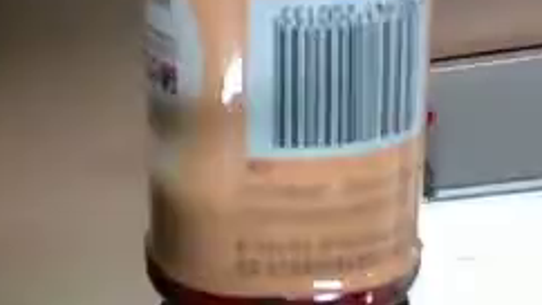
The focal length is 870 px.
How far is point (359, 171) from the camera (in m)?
0.116
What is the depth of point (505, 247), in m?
0.491
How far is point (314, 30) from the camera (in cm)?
10.9
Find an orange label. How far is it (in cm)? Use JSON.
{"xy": [283, 63], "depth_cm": 10.9}
